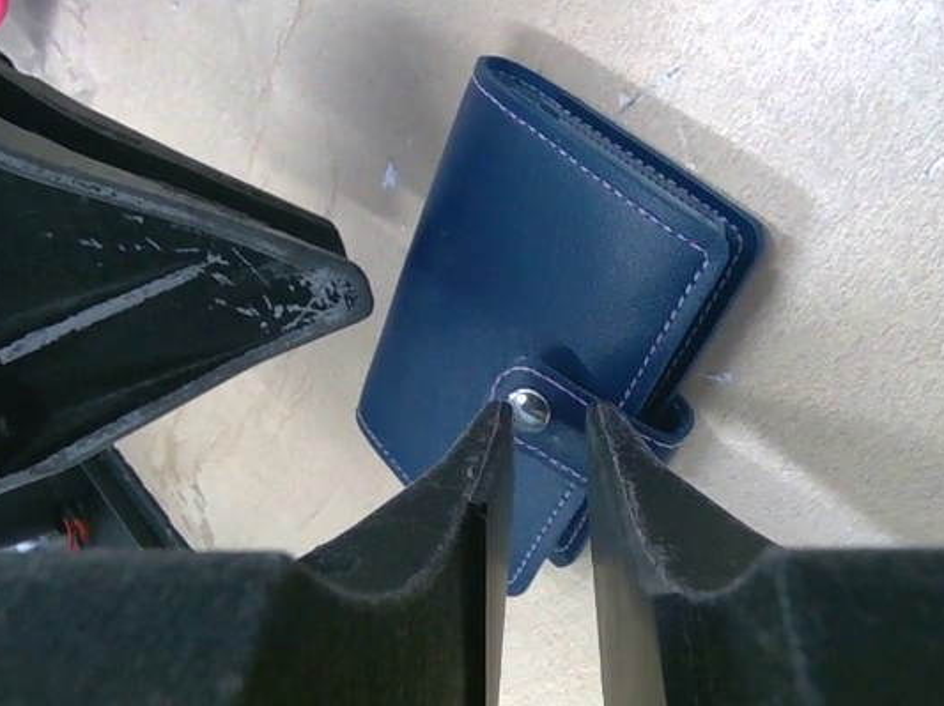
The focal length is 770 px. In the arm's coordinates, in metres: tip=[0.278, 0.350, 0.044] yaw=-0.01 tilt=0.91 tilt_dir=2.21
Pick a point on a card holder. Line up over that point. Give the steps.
Card holder: at (581, 257)
Where the gripper would land: (580, 402)
Offset right in the image ≈ -0.002 m
Offset up in the image ≈ 0.029 m
Image right, in the arm's axes = (cos(yaw), sin(yaw)) = (cos(-0.01), sin(-0.01)) = (1.000, -0.010)
Image up, in the arm's axes = (-sin(yaw), cos(yaw)) = (0.010, 1.000)
Move = offset right × image right + offset up × image up = -0.002 × (1.000, -0.010) + 0.029 × (0.010, 1.000) = (-0.002, 0.029) m
Goal = tip + move = (0.278, 0.350) + (-0.002, 0.029) = (0.276, 0.379) m
Distance to move = √((-0.002)² + 0.029²) = 0.029 m
Lined up before moving (within 0.02 m)? 0.029 ≥ 0.02, so no
